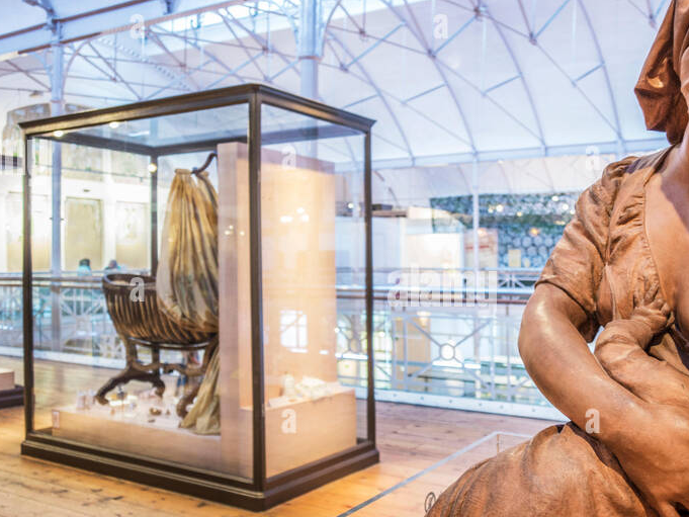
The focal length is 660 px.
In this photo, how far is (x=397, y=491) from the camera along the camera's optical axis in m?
1.72

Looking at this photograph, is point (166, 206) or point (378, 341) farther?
point (378, 341)

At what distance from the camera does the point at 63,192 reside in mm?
4916

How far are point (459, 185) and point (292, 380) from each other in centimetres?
899

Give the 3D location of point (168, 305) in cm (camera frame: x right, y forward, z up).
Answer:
(-106, 429, -31)

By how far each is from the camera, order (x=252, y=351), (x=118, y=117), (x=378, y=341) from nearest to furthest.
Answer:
(x=252, y=351)
(x=118, y=117)
(x=378, y=341)

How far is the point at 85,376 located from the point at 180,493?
4.63 ft

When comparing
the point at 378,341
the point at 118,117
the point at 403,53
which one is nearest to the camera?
the point at 118,117

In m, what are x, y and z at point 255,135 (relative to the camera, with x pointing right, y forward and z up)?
(-0.43, 3.61, 0.62)

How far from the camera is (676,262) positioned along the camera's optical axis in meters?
0.91

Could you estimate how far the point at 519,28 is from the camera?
9.60m

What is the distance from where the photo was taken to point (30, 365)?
16.5 ft

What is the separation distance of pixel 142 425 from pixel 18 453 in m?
1.24

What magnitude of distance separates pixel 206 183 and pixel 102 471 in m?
1.93

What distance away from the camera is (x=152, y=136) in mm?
4568

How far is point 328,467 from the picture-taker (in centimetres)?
388

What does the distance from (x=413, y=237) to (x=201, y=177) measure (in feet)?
18.8

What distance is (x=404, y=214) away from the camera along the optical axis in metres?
10.7

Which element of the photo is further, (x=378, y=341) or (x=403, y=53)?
(x=403, y=53)

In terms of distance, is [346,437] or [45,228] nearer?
[346,437]

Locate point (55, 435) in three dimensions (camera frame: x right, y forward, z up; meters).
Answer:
(-1.96, 4.77, -1.24)

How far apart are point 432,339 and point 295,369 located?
236 centimetres

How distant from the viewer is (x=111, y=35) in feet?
32.6
